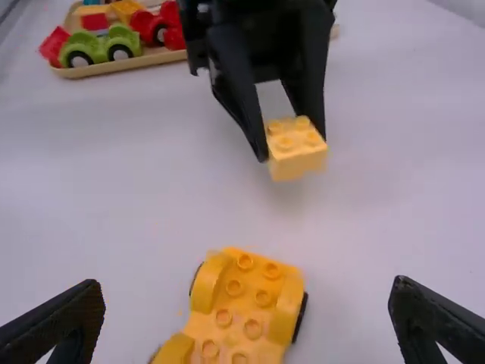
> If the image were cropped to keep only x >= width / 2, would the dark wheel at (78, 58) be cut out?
yes
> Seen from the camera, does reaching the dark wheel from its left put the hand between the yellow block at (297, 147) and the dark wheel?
no
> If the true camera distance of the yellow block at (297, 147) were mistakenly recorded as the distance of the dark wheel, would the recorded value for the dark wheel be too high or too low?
too low
